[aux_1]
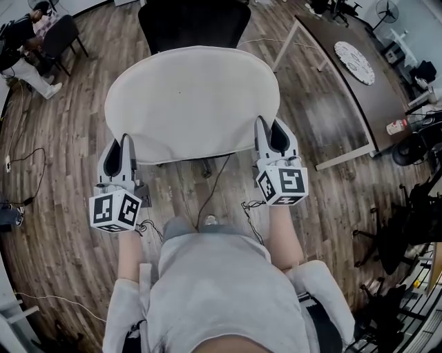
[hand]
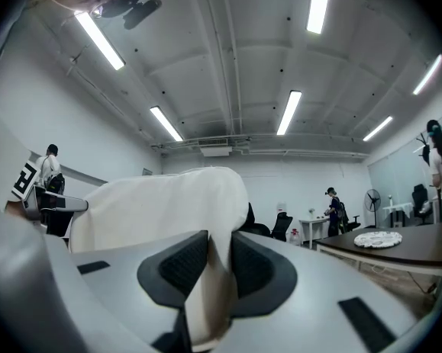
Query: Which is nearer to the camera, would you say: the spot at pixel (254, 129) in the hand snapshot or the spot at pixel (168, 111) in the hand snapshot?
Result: The spot at pixel (168, 111) in the hand snapshot
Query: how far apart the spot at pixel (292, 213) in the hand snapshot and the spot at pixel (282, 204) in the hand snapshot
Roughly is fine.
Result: Approx. 0.4 m
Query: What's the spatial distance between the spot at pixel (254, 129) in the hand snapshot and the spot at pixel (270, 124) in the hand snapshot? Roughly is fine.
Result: Approx. 0.5 m
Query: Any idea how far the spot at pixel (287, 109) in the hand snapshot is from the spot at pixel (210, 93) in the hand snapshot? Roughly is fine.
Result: Approx. 1.6 m
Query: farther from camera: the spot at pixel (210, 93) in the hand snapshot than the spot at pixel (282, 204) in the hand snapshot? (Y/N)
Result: N
